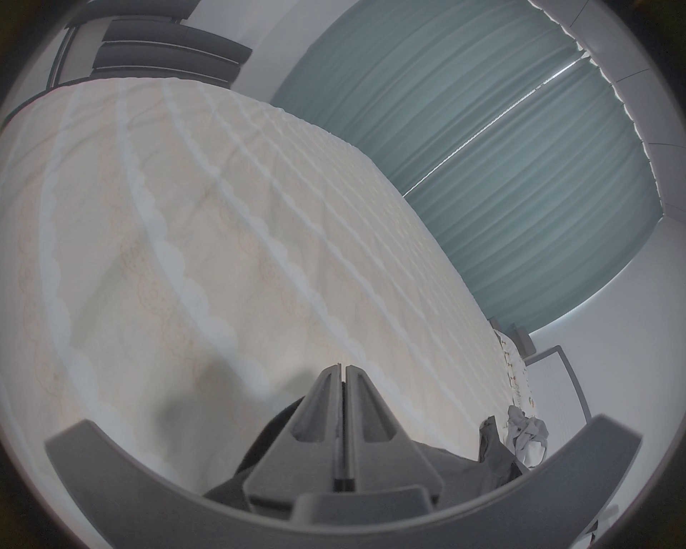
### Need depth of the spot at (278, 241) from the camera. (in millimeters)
roughly 166 millimeters

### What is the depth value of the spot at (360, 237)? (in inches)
roughly 11.5 inches

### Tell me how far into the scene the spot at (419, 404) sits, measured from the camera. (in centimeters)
roughly 17.9 centimeters

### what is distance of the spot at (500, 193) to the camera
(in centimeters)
roughly 102.2 centimeters

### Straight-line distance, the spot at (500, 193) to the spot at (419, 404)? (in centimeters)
roughly 153.9 centimeters

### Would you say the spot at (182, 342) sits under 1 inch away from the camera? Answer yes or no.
no

